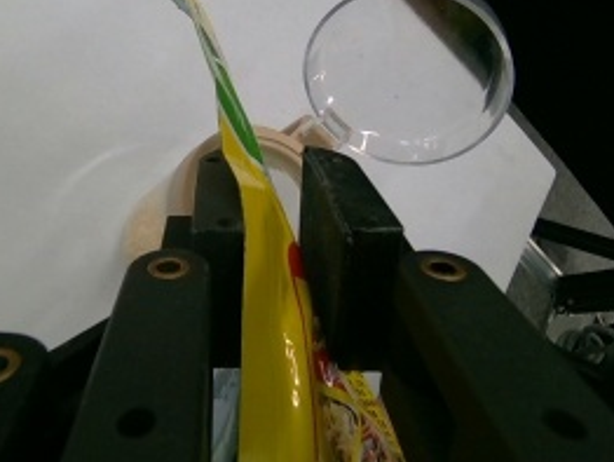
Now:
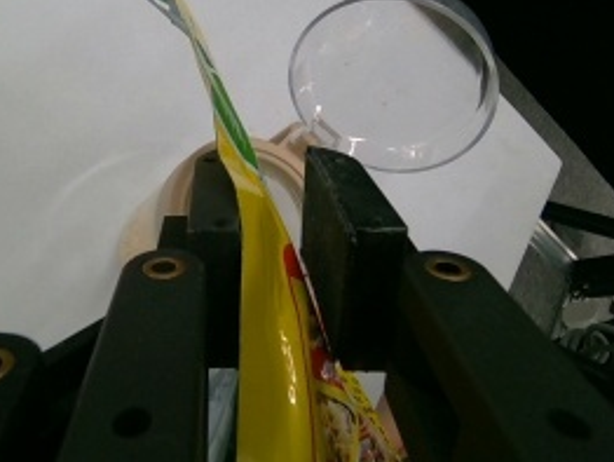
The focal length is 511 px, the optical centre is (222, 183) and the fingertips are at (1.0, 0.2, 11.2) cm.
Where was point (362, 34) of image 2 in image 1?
[376, 26]
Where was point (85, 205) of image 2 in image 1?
[89, 196]
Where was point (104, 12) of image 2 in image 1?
[110, 5]
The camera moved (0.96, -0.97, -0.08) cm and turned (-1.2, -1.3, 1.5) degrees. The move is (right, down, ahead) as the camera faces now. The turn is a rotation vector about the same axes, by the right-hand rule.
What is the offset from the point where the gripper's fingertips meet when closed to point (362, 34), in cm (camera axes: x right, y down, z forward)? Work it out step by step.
Match in image 1: (376, 26)
Lens distortion: small
Without the rotation = (376, 26) rotated by (1.2, 1.3, -1.5) degrees = (385, 9)
Parallax in y = 9 - 34 = -25 px
Pixels from centre = 9 - 183 = -174 px
Depth = (focal length * move down - pixels from centre * move ahead) / parallax = (511 * (-0.97) - (-174) * (-0.08)) / (-25) = (-495.67 - 13.92) / (-25) = -509.59 / (-25) = 20.4 cm
Right of the camera = (x - centre x) * depth / focal length = (362 - 222) * 20.4 / 511 = 5.6 cm
Down from the camera = (y - centre y) * depth / focal length = (34 - 183) * 20.4 / 511 = -5.9 cm
Offset = (right, down, depth) - fingertips = (5.6, -5.9, 20.4) - (1.0, 0.2, 11.2) = (4.6, -6.1, 9.2) cm
Would the fingertips close on that exact spot? no
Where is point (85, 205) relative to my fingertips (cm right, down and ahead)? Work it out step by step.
Match in image 1: (89, 196)
Lens distortion: small
Without the rotation = (89, 196) rotated by (1.2, 1.3, -1.5) degrees = (102, 189)
Parallax in x = 102 - 85 = 17 px
Pixels from centre = 102 - 222 = -120 px
Depth = (focal length * move right - pixels from centre * move ahead) / parallax = (511 * 0.96 - (-120) * (-0.08)) / 17 = (490.56 - 9.6) / 17 = 480.96 / 17 = 28.3 cm
Right of the camera = (x - centre x) * depth / focal length = (85 - 222) * 28.3 / 511 = -7.6 cm
Down from the camera = (y - centre y) * depth / focal length = (205 - 183) * 28.3 / 511 = 1.2 cm
Offset = (right, down, depth) - fingertips = (-7.6, 1.2, 28.3) - (1.0, 0.2, 11.2) = (-8.6, 1.0, 17.1) cm
Would the fingertips close on that exact spot? no
